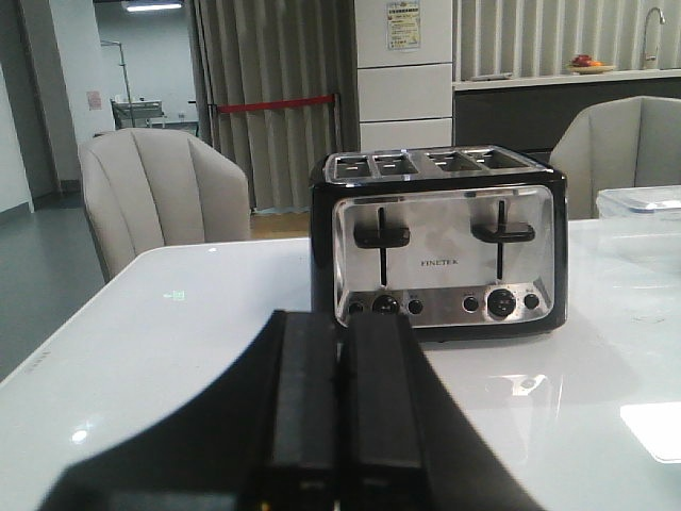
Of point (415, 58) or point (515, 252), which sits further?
point (415, 58)

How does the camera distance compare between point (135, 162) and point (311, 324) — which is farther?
point (135, 162)

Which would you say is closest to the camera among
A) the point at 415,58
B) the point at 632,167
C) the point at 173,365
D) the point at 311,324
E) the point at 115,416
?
the point at 311,324

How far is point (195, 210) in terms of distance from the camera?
1.620 m

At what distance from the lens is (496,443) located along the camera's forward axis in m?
0.392

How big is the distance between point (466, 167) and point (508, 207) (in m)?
0.106

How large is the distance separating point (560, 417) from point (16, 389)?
19.56 inches

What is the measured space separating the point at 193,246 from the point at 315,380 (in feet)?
2.858

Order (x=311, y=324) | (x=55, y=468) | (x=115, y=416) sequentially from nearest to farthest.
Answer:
(x=311, y=324) → (x=55, y=468) → (x=115, y=416)

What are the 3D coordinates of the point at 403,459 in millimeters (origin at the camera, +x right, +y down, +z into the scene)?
(8, 31, 71)

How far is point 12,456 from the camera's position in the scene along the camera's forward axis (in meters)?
0.414

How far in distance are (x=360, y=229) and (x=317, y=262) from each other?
0.176 ft

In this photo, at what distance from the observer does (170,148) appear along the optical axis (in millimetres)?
1568

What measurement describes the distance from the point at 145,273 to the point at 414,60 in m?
2.747

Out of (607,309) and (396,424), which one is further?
(607,309)

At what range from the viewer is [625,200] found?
2.450ft

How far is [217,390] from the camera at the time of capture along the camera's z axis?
0.085 meters

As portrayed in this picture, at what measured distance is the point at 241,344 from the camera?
0.568 m

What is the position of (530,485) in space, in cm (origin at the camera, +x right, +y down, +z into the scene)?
(12.6, 16.9, 35.1)

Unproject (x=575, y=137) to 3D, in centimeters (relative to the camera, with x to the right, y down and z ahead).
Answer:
(72.3, -29.0, 162.5)

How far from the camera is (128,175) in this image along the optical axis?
1.469m

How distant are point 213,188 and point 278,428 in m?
1.587

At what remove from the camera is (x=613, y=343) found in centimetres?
52.3
